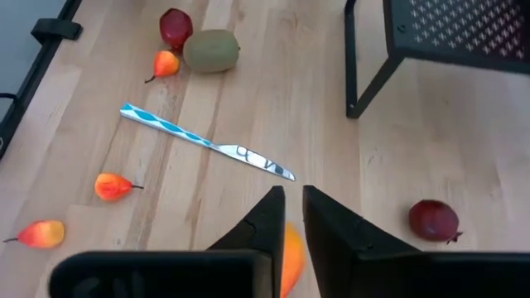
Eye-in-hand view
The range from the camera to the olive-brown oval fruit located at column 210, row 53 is 0.34 meters.
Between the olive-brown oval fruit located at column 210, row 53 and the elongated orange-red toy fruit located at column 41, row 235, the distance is 0.26 meters.
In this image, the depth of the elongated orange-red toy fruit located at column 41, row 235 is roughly 0.26 meters.
